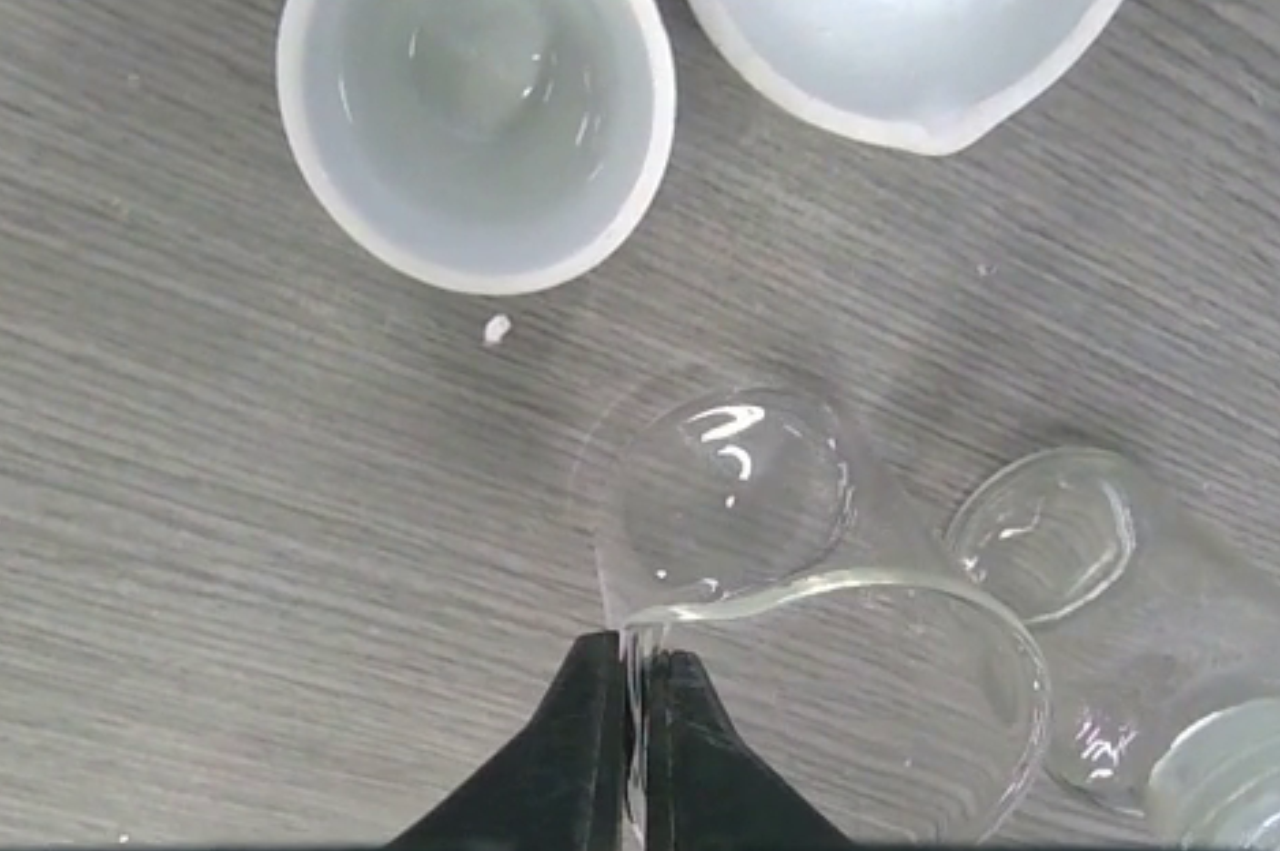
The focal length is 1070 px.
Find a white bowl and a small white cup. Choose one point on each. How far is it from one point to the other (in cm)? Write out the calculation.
White bowl: at (899, 17), depth ≈ 14.2 cm
Small white cup: at (473, 45), depth ≈ 14.8 cm
Offset across the image ≈ 5.8 cm
Depth offset = 14.8 − 14.2 = 0.6 cm
Distance = √(offset across the image² + depth offset²) = √(5.8² + 0.6²) = 5.8 cm
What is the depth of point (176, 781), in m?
0.213
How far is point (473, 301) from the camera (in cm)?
17.1
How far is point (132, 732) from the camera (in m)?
0.205
